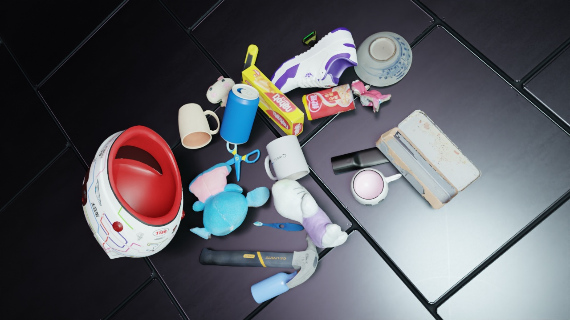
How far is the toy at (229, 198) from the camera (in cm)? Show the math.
Opposite edges: (189, 191), (269, 191)
Actual size ≈ 20.6 cm
Size in pixels = 269 - 189 = 80 px
Focal length ≈ 410 px
Distance from the camera = focal length × actual size / size in pixels = 410 × 20.6 / 80 = 105.6 cm
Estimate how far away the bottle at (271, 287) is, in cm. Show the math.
Opposite edges: (251, 293), (297, 272)
Actual size ≈ 12.3 cm
Size in pixels = √((297 - 251)² + (293 - 272)²) = 51 px
Distance from the camera = focal length × actual size / size in pixels = 410 × 12.3 / 51 = 98.9 cm
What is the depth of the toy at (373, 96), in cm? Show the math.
Opposite edges: (351, 82), (389, 99)
Actual size ≈ 10.4 cm
Size in pixels = √((389 - 351)² + (99 - 82)²) = 42 px
Distance from the camera = focal length × actual size / size in pixels = 410 × 10.4 / 42 = 101.5 cm
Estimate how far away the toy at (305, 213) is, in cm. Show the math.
Opposite edges: (274, 182), (338, 246)
Actual size ≈ 21.2 cm
Size in pixels = √((338 - 274)² + (246 - 182)²) = 91 px
Distance from the camera = focal length × actual size / size in pixels = 410 × 21.2 / 91 = 95.5 cm
